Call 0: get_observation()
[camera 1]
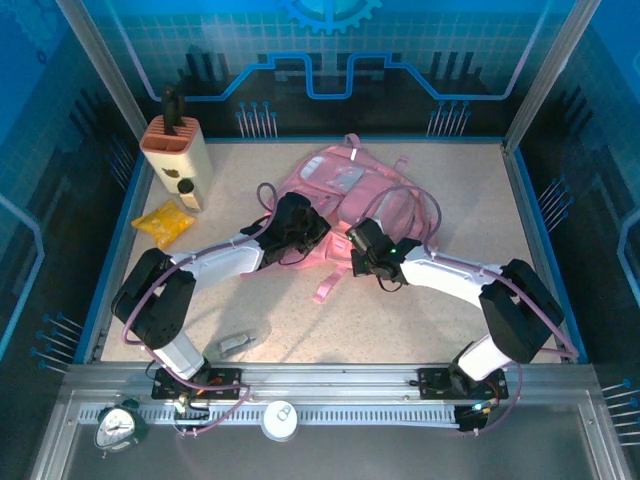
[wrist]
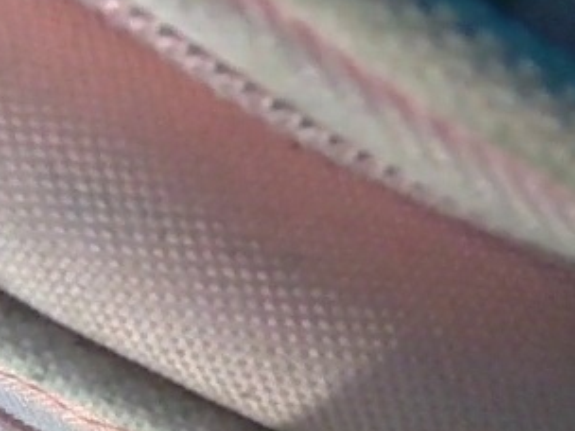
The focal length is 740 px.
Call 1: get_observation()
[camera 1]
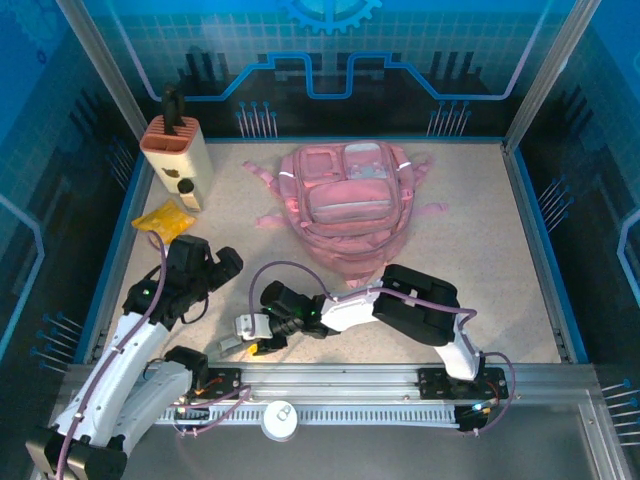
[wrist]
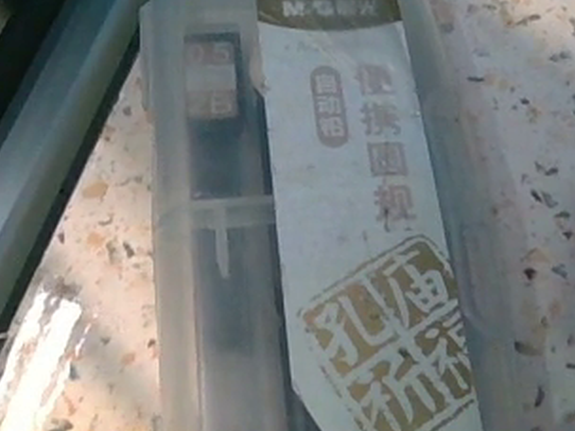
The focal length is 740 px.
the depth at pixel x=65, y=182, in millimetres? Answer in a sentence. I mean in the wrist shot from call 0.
It's 55 millimetres away.
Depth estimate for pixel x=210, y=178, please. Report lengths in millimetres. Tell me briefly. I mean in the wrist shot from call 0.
54 millimetres or so.
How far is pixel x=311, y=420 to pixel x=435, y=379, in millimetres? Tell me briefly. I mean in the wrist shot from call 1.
roughly 16 millimetres
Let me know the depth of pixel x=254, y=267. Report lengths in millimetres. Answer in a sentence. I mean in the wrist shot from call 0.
It's about 54 millimetres away.
